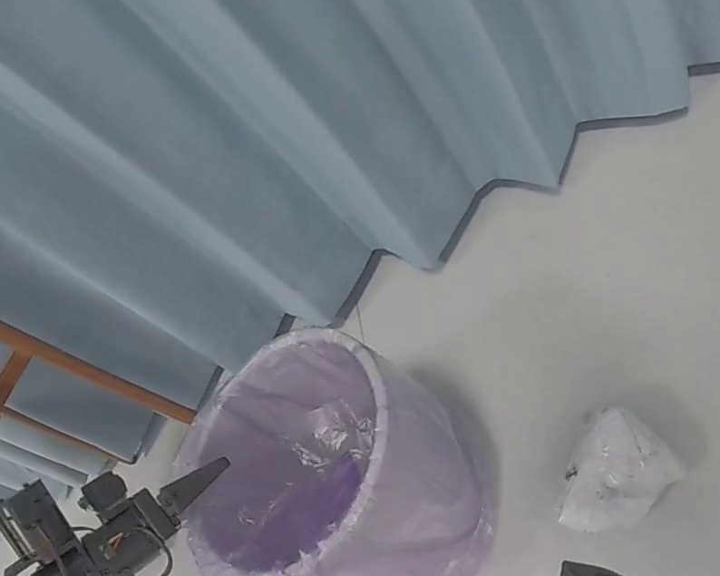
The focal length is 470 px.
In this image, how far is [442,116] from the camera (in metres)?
0.63

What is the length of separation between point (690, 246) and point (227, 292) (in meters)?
0.66

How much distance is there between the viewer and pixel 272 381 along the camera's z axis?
18.20 inches

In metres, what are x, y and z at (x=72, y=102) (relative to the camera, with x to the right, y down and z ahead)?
(-0.310, -0.210, 0.453)

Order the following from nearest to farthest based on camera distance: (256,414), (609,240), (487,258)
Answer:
(256,414) < (609,240) < (487,258)

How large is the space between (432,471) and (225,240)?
40.8cm

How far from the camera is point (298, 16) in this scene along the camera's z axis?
1.568 ft

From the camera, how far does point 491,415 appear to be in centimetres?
52.3

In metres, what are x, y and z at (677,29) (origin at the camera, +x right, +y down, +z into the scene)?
(0.404, -0.342, 0.506)

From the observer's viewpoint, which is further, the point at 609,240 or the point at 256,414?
the point at 609,240

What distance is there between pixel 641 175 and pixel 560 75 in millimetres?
173

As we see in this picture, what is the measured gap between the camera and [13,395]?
759mm

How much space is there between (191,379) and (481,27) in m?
0.76

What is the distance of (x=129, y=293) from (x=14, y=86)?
1.039 ft

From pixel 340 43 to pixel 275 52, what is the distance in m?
0.09

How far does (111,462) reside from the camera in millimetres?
975

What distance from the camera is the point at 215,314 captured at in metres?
0.73

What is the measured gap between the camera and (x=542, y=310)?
1.865 feet

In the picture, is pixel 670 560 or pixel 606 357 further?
pixel 606 357

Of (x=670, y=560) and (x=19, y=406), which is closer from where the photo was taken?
(x=670, y=560)

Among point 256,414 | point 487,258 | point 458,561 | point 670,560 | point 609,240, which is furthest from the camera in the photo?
point 487,258

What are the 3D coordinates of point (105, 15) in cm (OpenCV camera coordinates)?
(-27.7, -31.0, 45.3)

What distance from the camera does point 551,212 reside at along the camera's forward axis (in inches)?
25.68
